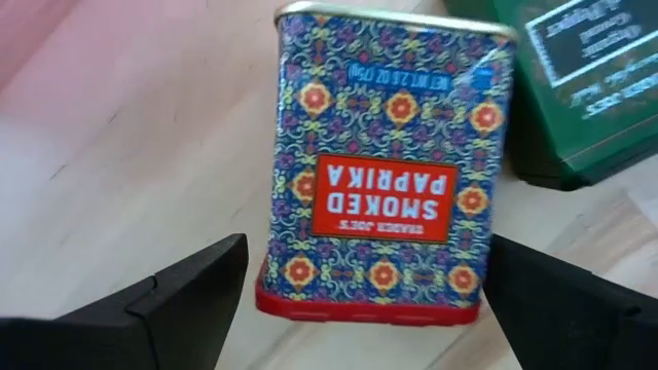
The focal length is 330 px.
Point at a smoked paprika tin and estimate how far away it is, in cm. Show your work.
Pixel: (380, 163)
Edges: (274, 158), (496, 175)
Size in the image = sqrt((496 - 274)**2 + (175 - 158)**2) = 223 px
True size ~ 5.6 cm
Depth = focal length * true size / size in the image = 330 * 5.6 / 223 = 8.3 cm
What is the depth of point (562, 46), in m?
0.097
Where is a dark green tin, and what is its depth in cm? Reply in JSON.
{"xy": [581, 93], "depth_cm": 9.8}
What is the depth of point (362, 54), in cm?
7.8
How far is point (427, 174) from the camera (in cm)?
8.3
